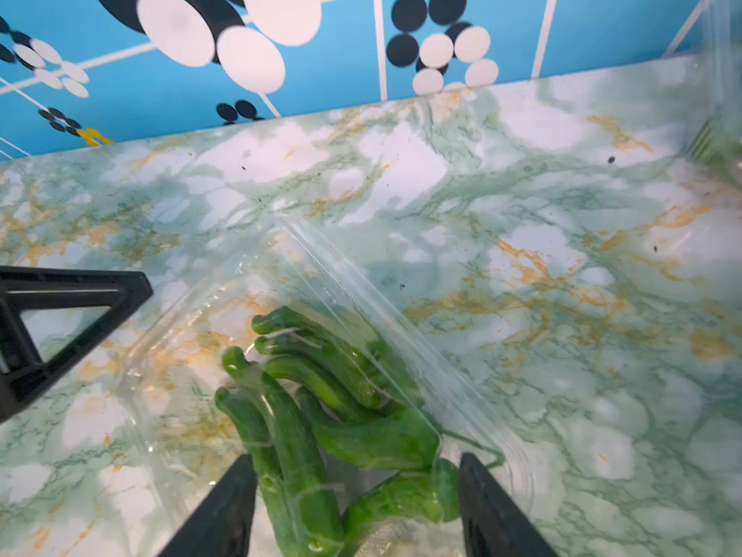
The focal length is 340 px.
How far is the curved pepper at <349, 441> from the end effector fingertips? In centimeters, please.
5.9 cm
What lateral offset separates the container at <282, 266> from the gripper's fingertips? In centimeters, please.
left: 4.8 cm
Measured only along the gripper's pointing direction, how far away from the fingertips is the container at <282, 266>? In centimeters, please.
16.3 cm
